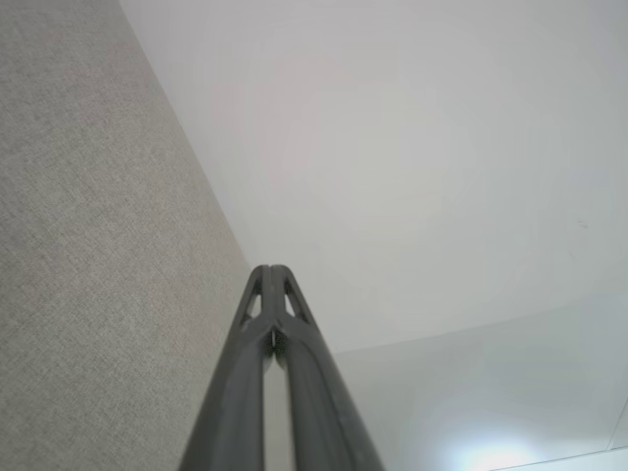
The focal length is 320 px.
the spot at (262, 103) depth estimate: 53.9cm
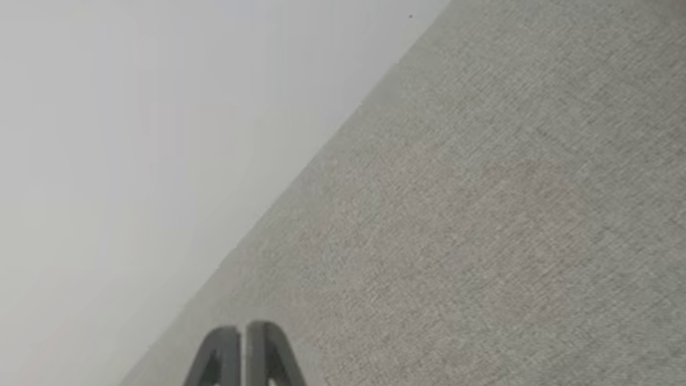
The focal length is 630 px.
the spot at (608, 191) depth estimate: 22.1cm
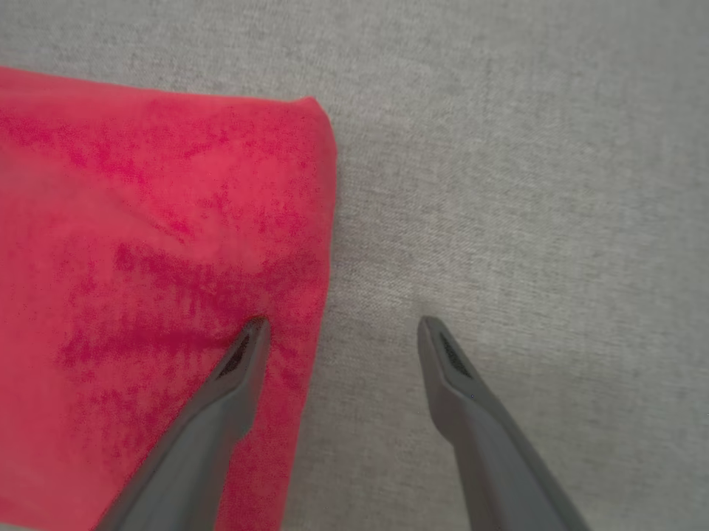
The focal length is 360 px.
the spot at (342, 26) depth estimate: 13.9cm
